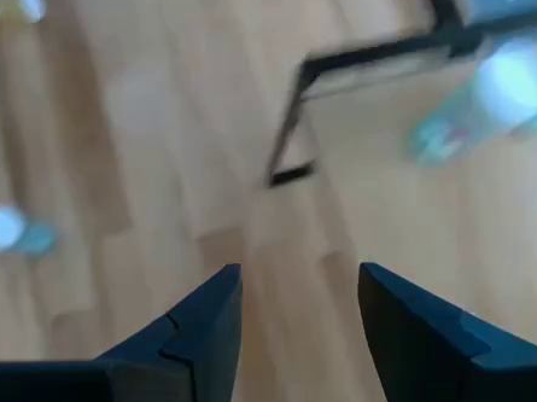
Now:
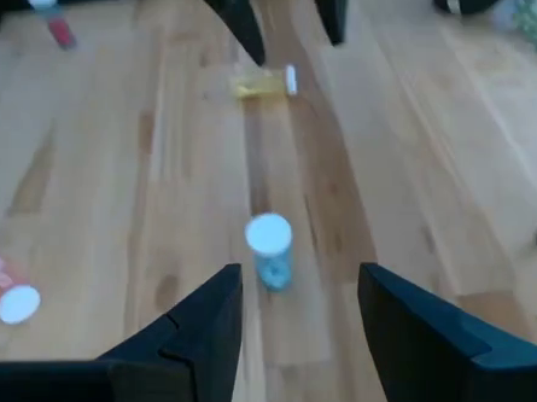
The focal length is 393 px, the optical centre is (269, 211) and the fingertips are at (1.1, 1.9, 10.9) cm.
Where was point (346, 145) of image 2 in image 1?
[102, 86]
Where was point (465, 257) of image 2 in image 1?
[206, 202]
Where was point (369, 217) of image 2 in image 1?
[125, 171]
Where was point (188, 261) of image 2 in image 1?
out of view
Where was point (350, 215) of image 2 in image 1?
[107, 171]
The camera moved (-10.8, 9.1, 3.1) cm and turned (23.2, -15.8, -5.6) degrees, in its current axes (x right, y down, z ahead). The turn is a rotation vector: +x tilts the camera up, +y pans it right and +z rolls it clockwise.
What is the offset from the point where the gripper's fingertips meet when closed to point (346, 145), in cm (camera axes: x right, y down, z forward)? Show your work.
In image 1: (102, 86)
Lens distortion: small
With the camera's turn undone = (102, 86) rotated by (-23.2, 15.8, 5.6) degrees = (229, 244)
Parallax in x = 229 - 346 = -117 px
Pixels from centre = 229 - 269 = -40 px
Depth = (focal length × move right - pixels from centre × move ahead) / parallax = (393 × (-10.8) - (-40) × 3.1) / (-117) = (-4244.4 - (-124)) / (-117) = -4120.4 / (-117) = 35.2 cm
Right of the camera = (x - centre x) × depth / focal length = (346 - 269) × 35.2 / 393 = 6.9 cm
Down from the camera = (y - centre y) × depth / focal length = (145 - 211) × 35.2 / 393 = -5.9 cm
From the fingertips = (right, down, depth) - fingertips = (6.9, -5.9, 35.2) - (1.1, 1.9, 10.9) = (5.8, -7.8, 24.3) cm
Between the fingers? no
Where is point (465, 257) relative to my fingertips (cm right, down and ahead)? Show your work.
In image 1: (206, 202)
Lens distortion: small
With the camera's turn undone = (206, 202) rotated by (-23.2, 15.8, 5.6) degrees = (309, 368)
Parallax in x = 309 - 465 = -156 px
Pixels from centre = 309 - 269 = 40 px
Depth = (focal length × move right - pixels from centre × move ahead) / parallax = (393 × (-10.8) - 40 × 3.1) / (-156) = (-4244.4 - 124) / (-156) = -4368.4 / (-156) = 28.0 cm
Right of the camera = (x - centre x) × depth / focal length = (465 - 269) × 28.0 / 393 = 14.0 cm
Down from the camera = (y - centre y) × depth / focal length = (257 - 211) × 28.0 / 393 = 3.3 cm
From the fingertips = (right, down, depth) - fingertips = (14.0, 3.3, 28.0) - (1.1, 1.9, 10.9) = (12.9, 1.4, 17.1) cm
Between the fingers? no
